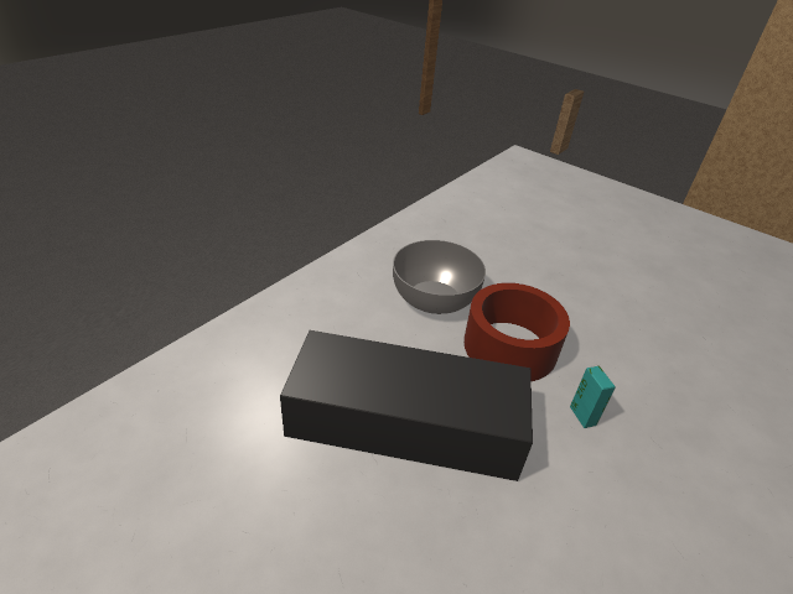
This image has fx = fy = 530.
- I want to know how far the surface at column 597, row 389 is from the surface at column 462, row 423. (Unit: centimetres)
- approximately 13.1 centimetres
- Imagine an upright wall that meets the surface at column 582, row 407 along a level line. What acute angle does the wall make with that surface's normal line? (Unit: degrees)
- approximately 90 degrees
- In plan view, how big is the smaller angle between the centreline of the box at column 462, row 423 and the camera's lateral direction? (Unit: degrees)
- approximately 10 degrees
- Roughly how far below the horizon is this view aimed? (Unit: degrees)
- approximately 39 degrees
